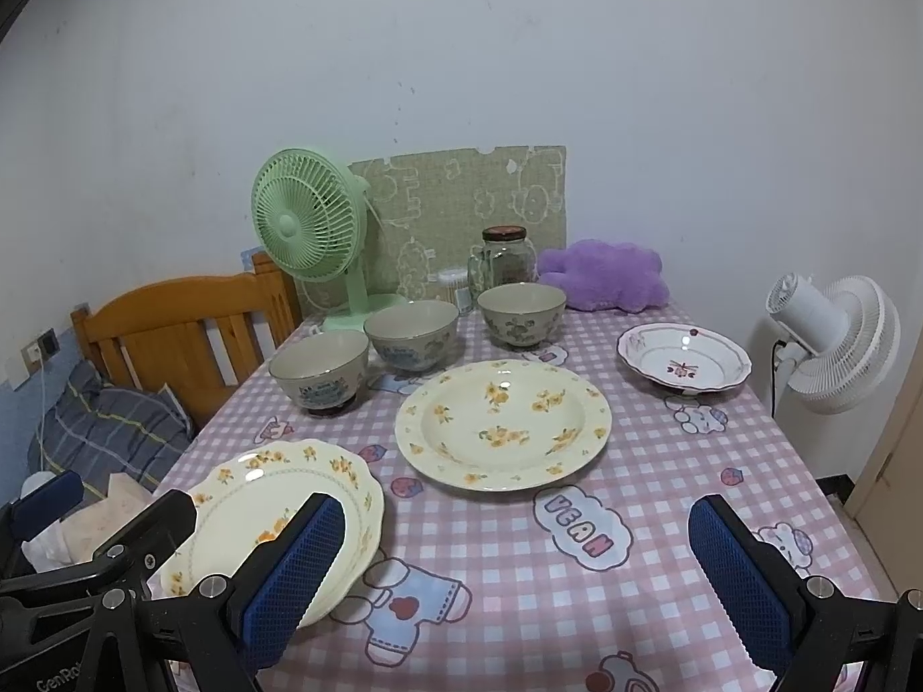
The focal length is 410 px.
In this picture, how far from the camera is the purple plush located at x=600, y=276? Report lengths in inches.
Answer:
about 25.9 in
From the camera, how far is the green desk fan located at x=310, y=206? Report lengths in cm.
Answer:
about 47.4 cm
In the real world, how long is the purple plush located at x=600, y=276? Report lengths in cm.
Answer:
about 21.0 cm
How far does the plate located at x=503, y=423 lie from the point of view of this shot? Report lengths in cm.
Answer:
about 42.1 cm
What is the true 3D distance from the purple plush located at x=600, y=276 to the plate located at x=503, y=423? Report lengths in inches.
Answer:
about 14.0 in
